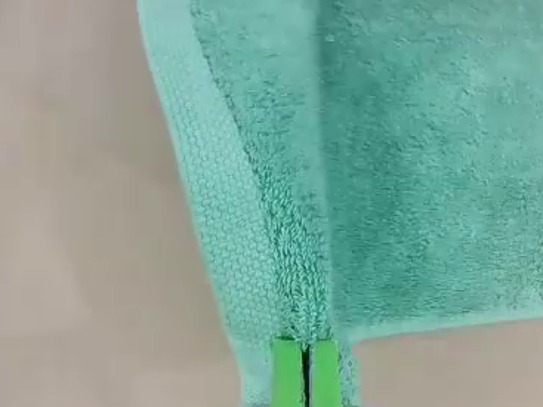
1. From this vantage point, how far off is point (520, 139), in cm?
26.1 cm
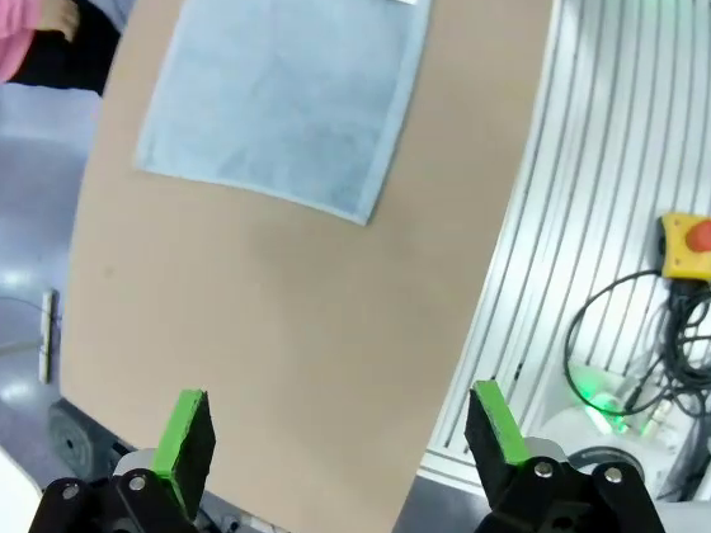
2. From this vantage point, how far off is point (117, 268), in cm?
60.9 cm
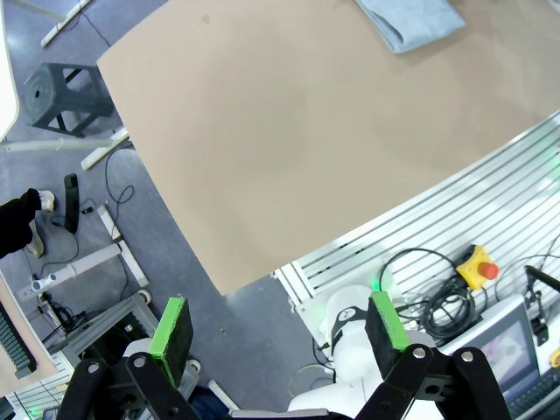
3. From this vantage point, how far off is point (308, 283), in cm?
74.3 cm
